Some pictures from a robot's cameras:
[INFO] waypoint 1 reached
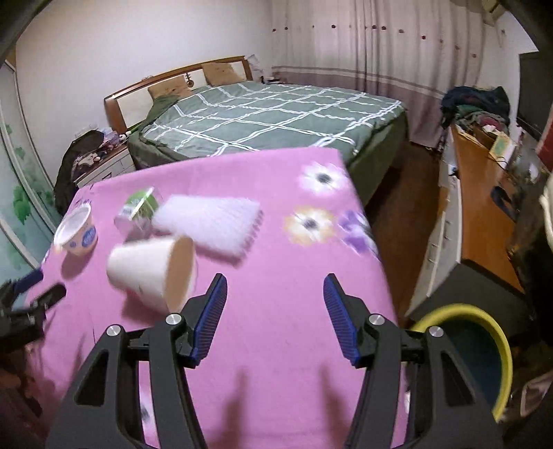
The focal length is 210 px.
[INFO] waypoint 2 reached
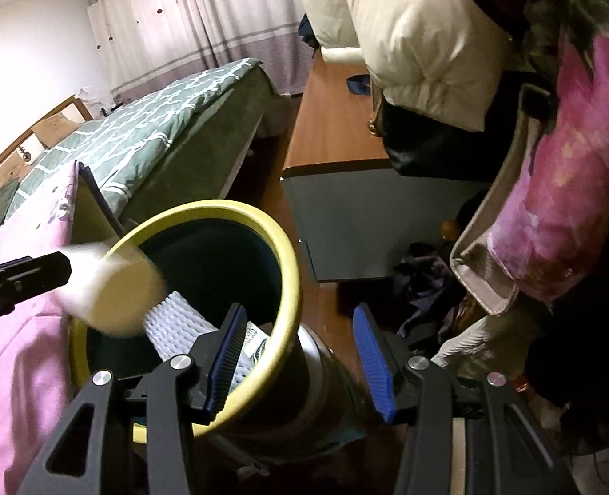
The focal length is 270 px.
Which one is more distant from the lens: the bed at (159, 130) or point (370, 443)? I'd go with the bed at (159, 130).
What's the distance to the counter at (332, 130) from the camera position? It's about 59.2 cm away.
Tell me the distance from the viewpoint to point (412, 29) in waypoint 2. The camera is 11.5 cm from point (412, 29) in waypoint 2.
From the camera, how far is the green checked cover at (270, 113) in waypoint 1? Maybe 120.6 cm.
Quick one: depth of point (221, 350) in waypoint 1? Close to 15.7 cm.
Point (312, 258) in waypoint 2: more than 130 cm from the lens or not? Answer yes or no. No
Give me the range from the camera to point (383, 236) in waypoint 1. Roughly 124.5 cm.
